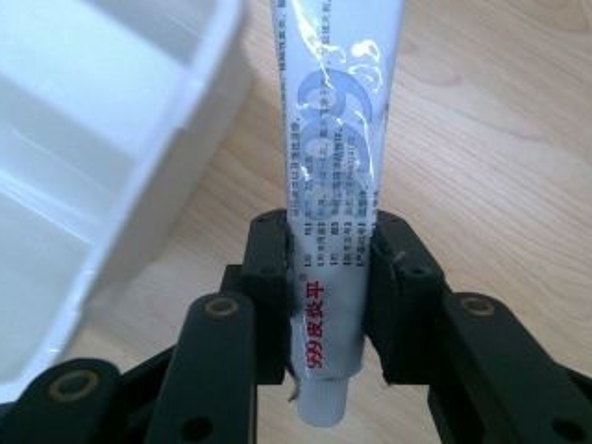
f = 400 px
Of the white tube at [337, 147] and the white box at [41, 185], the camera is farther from the white box.
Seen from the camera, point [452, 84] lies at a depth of 0.243 m.
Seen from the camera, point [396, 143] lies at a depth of 0.250 m.
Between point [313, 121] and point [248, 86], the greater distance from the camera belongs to point [248, 86].
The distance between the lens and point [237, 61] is 0.236 m.
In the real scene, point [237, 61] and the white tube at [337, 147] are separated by 0.177 m, point to point.
